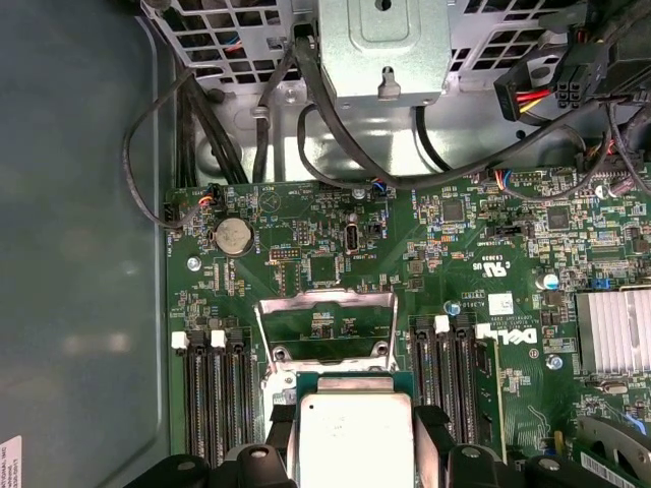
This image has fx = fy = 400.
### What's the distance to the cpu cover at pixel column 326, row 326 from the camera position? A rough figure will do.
22cm

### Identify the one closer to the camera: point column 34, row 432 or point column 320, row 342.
Point column 34, row 432

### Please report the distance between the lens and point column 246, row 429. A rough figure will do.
22cm

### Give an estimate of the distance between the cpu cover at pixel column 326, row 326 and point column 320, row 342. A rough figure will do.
1cm

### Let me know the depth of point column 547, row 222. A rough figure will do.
22cm

